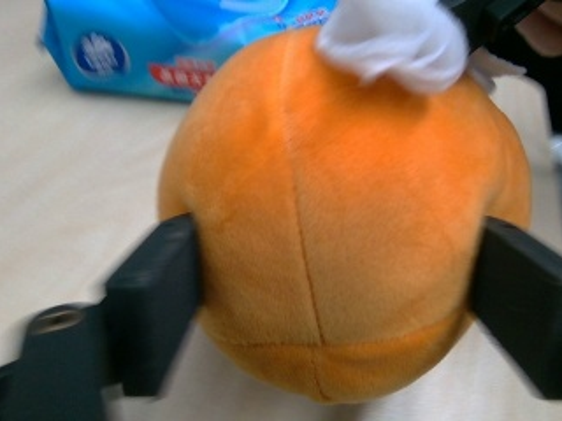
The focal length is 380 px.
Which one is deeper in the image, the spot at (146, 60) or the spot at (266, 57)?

The spot at (146, 60)

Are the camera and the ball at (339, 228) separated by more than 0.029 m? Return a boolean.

True

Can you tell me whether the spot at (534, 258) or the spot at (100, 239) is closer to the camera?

The spot at (534, 258)

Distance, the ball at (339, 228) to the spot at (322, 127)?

~0.020 m

